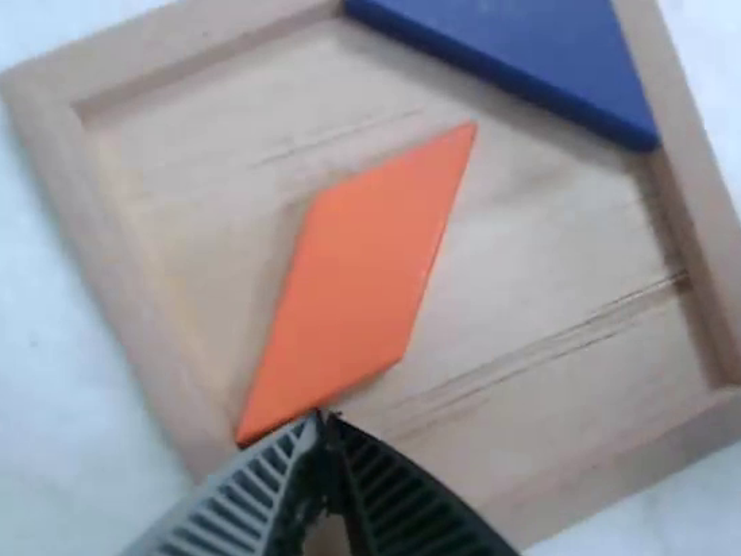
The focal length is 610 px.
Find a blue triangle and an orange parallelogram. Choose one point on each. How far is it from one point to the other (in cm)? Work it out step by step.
Blue triangle: pixel (521, 46), depth ~ 13.1 cm
Orange parallelogram: pixel (359, 277), depth ~ 13.0 cm
Gap in the image plane ~ 6.0 cm
Depth gap = 13.1 - 13.0 = 0.1 cm
Straight-line distance = sqrt(gap in the image plane**2 + depth gap**2) = sqrt(6.0**2 + 0.1**2) = 6.0 cm
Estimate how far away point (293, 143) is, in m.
0.133
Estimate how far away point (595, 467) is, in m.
0.139
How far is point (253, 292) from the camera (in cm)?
13.2
